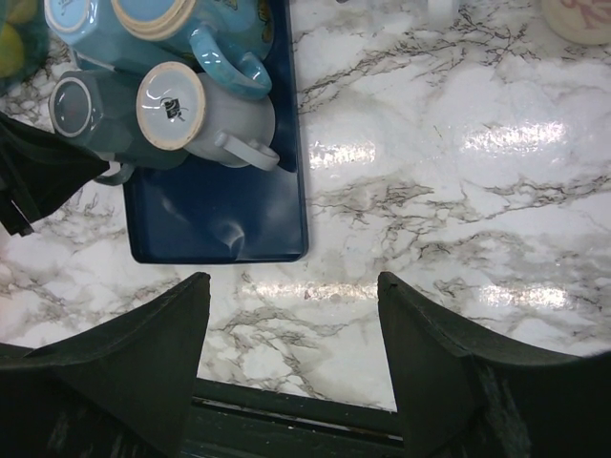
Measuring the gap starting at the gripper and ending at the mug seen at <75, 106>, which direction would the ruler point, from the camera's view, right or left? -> left
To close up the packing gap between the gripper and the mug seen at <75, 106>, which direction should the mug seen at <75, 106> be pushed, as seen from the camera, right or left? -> right
